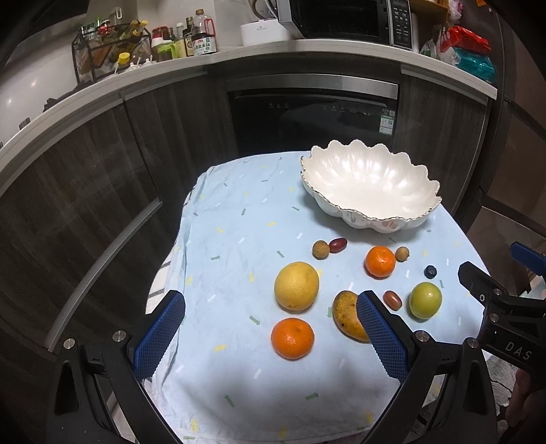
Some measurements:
With the camera looking straight north, which compass direction, west or east, leads from the blueberry toward the lemon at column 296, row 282? west
From which side of the photo should a sideways-moving cover start so that the lemon stays visible longer than the blueberry, right or left? right
